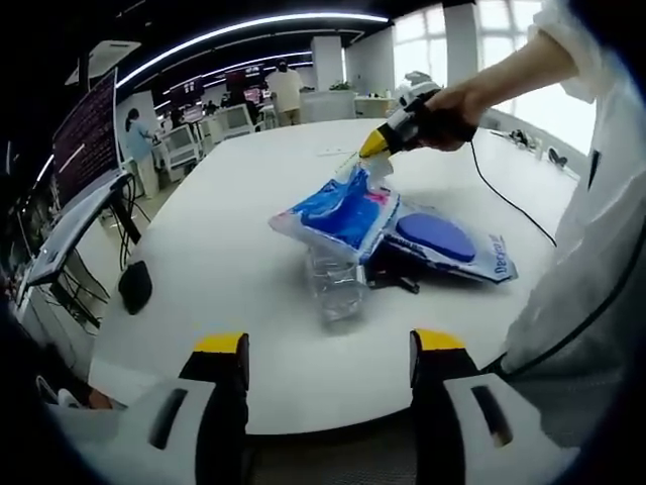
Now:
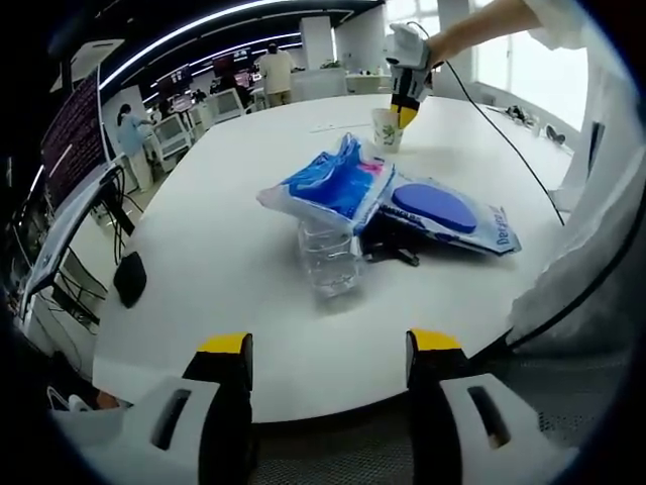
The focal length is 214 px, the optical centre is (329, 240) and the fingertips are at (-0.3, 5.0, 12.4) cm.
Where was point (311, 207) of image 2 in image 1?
[321, 236]
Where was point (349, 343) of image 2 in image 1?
[351, 363]
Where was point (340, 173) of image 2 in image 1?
[348, 202]
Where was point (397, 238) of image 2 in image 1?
[399, 267]
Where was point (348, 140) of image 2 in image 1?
[357, 171]
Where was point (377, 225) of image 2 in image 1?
[380, 254]
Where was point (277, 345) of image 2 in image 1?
[279, 362]
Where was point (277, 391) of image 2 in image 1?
[278, 406]
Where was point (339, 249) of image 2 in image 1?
[345, 275]
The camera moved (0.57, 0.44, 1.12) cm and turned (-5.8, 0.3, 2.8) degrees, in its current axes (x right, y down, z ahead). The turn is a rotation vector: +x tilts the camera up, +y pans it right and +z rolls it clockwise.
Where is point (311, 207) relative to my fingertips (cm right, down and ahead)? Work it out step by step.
Match in image 1: (321, 236)
Lens distortion: small
Corrected for the turn = (321, 236) rotated by (5.8, -0.3, -2.8) degrees = (319, 215)
Shift in x = 319 - 311 = 8 px, too small to triangulate
Depth ≈ 15.6 cm
Right of the camera = (x - centre x) * depth / focal length = (311 - 329) * 15.6 / 214 = -1.3 cm
Down from the camera = (y - centre y) * depth / focal length = (207 - 240) * 15.6 / 214 = -2.4 cm
From the fingertips = (right, down, depth) - fingertips = (-1.3, -2.4, 15.6) - (-0.3, 5.0, 12.4) = (-1.0, -7.4, 3.2) cm
If I closed now, would that point be between the fingertips? no
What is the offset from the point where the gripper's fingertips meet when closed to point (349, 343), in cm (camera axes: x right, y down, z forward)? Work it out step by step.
Match in image 1: (351, 363)
Lens distortion: too large to triangulate
Depth ≈ 16.1 cm
Right of the camera ≈ 1.6 cm
Down from the camera ≈ 8.5 cm
From the fingertips = (right, down, depth) - fingertips = (1.6, 8.5, 16.1) - (-0.3, 5.0, 12.4) = (1.9, 3.5, 3.7) cm
If I closed now, would that point be between the fingertips? no
